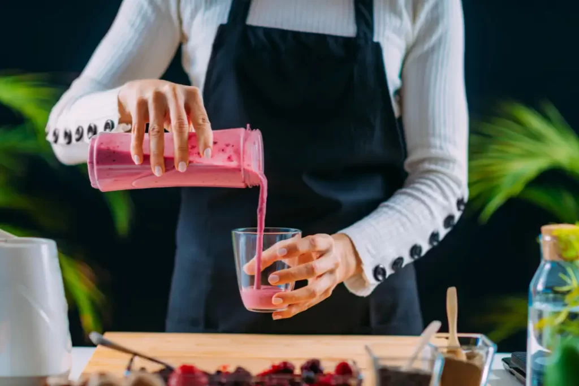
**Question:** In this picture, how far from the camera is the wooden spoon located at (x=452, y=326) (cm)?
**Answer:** Roughly 112.4cm.

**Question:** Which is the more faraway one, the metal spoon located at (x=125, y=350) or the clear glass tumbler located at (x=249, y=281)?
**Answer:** The clear glass tumbler sits farther back.

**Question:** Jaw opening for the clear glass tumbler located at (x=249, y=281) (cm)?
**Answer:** 7.2cm, roughly.

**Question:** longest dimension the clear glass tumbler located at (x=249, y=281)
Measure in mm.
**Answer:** I'd guess 104mm.

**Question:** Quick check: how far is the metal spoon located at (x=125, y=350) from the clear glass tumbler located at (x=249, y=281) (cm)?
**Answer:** Somewhere around 21.5cm.

